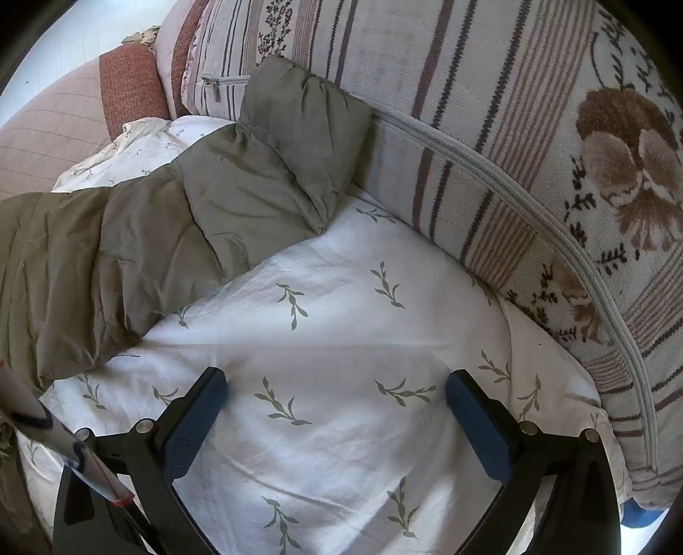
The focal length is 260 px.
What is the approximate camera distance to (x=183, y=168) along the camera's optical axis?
160mm

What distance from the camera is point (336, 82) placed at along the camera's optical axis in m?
0.139

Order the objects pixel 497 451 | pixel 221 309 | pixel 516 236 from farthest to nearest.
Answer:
pixel 221 309 > pixel 516 236 > pixel 497 451

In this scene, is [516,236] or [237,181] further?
[237,181]

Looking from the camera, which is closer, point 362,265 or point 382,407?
point 382,407

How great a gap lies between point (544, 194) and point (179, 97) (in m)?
0.497

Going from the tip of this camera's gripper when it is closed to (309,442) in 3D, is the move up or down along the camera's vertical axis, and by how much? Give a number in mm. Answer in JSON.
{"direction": "down", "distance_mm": 29}

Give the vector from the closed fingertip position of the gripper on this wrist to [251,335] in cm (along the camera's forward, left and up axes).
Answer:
(0.1, 4.6, 1.5)

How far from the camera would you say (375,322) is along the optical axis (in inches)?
5.40

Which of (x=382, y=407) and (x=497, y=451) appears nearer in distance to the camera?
(x=497, y=451)

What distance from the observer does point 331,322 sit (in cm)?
13.6

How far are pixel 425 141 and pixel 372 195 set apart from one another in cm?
6.3

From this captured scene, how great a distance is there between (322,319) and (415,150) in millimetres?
109

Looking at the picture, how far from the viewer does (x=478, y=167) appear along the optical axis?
0.106 m

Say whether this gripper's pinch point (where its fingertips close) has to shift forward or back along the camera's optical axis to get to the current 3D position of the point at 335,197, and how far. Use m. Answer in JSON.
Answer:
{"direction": "forward", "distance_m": 0.031}

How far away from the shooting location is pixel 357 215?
0.175m

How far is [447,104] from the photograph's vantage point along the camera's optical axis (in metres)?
0.098

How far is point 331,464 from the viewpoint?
9.7 centimetres

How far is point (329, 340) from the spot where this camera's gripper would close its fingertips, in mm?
14

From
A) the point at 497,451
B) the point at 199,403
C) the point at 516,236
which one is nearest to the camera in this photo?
the point at 497,451

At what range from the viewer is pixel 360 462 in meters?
0.098

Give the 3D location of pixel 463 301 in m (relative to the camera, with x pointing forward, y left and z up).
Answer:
(0.145, -0.075, -0.004)

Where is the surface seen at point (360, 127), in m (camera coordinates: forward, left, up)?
(0.134, -0.014, 0.100)

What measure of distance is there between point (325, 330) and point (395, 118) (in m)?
0.128

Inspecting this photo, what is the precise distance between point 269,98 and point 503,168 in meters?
0.153

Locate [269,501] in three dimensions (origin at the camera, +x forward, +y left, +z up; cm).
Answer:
(8.5, 3.0, -9.0)

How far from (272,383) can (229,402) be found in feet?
0.078
